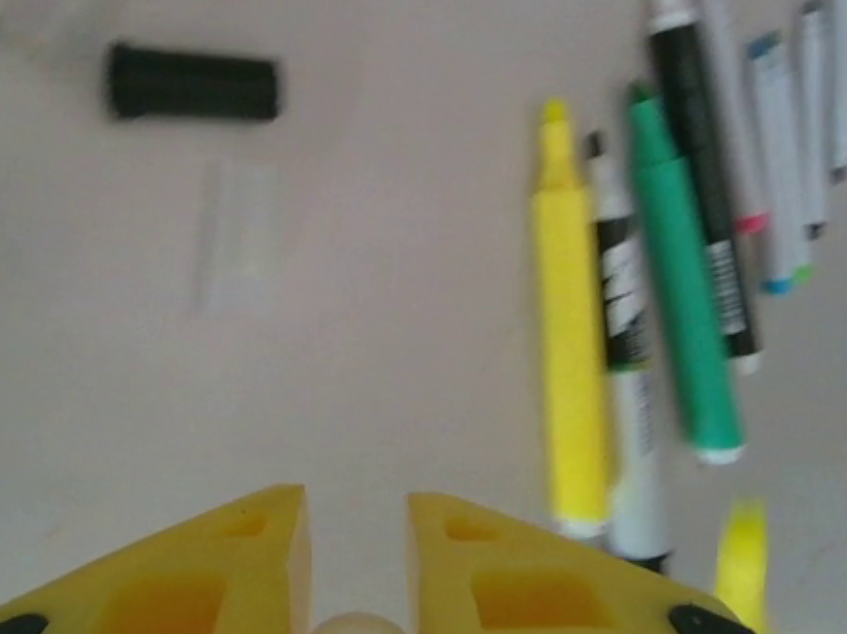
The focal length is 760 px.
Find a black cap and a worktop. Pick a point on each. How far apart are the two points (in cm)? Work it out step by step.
Black cap: at (192, 84), depth ≈ 16.5 cm
Worktop: at (18, 424), depth ≈ 15.9 cm
Offset in the image plane ≈ 8.1 cm
Depth offset = 16.5 - 15.9 = 0.6 cm
Total distance = √(offset in the image plane² + depth offset²) = √(8.1² + 0.6²) = 8.1 cm
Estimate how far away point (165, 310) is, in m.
0.173
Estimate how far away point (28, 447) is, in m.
0.159
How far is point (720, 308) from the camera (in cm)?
23.8
